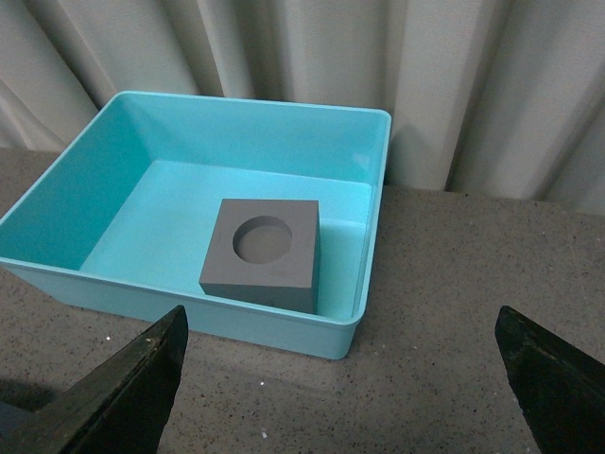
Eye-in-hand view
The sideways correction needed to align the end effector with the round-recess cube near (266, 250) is 3.9 cm left.
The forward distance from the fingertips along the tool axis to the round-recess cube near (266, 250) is 19.0 cm.
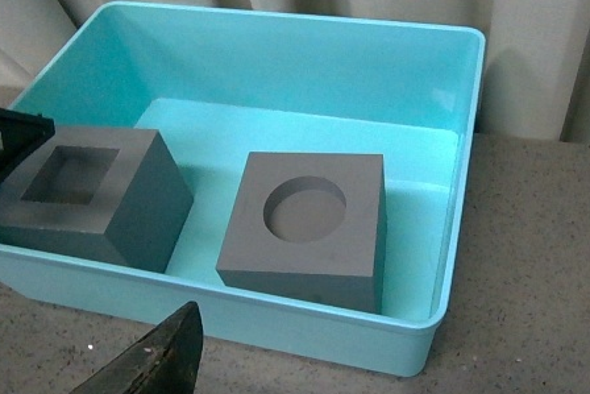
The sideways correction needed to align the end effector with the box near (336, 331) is 2.2 cm left.
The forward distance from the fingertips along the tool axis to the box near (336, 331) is 13.0 cm.
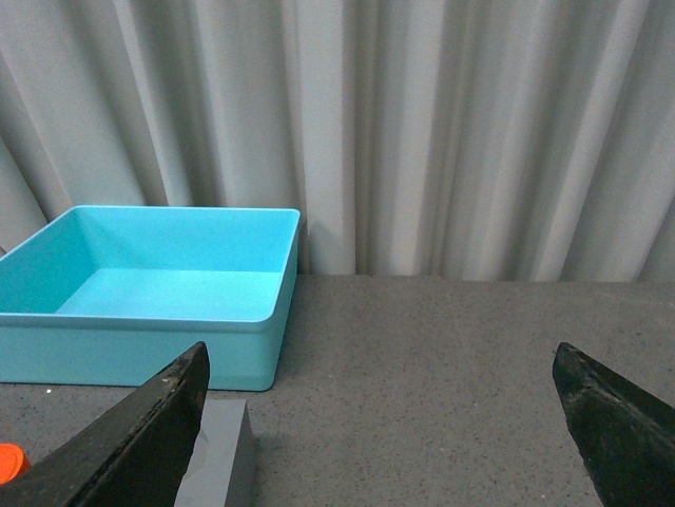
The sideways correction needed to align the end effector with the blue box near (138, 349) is 19.7 cm left.
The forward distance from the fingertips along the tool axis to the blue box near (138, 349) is 22.2 cm.
